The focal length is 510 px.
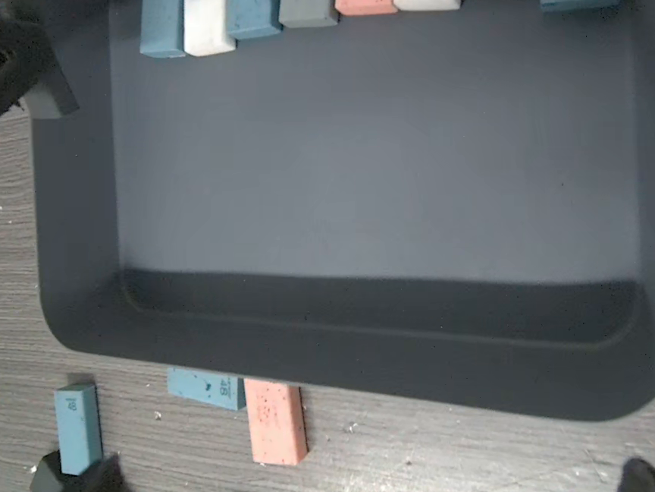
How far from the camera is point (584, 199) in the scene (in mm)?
169

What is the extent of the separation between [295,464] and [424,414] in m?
0.066

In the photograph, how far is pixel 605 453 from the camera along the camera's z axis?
17.9 cm

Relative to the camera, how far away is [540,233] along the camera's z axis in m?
0.178

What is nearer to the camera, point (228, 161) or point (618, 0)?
point (618, 0)

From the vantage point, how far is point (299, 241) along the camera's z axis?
0.237 metres

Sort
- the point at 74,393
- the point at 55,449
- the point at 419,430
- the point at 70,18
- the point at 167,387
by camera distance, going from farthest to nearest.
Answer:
the point at 55,449 > the point at 74,393 > the point at 167,387 > the point at 70,18 > the point at 419,430

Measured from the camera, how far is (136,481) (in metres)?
0.318

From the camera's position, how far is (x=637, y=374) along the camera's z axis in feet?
0.489

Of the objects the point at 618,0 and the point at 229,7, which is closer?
the point at 618,0

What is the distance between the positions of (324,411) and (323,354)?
4.0 centimetres

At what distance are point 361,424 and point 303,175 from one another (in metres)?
0.106

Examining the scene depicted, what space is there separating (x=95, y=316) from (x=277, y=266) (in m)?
0.107

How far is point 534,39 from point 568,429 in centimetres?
13.3

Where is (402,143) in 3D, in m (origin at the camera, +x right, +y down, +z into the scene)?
(0.031, -0.039, 0.203)

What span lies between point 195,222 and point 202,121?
48 millimetres

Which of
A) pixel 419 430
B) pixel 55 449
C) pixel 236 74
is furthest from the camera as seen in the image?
pixel 55 449

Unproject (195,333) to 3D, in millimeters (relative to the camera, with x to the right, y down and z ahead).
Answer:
(-62, 38, 261)

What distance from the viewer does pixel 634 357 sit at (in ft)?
0.511

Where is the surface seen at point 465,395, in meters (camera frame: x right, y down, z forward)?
(0.046, 0.045, 0.167)

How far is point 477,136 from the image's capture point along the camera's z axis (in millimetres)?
186

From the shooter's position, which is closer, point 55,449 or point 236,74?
point 236,74

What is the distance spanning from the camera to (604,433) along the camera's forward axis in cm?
17.8
